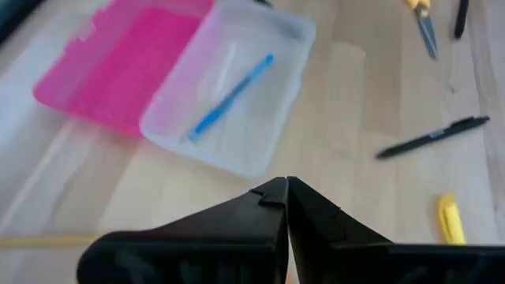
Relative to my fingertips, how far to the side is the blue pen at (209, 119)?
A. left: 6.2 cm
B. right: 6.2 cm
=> A
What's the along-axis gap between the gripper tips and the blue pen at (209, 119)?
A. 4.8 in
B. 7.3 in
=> B
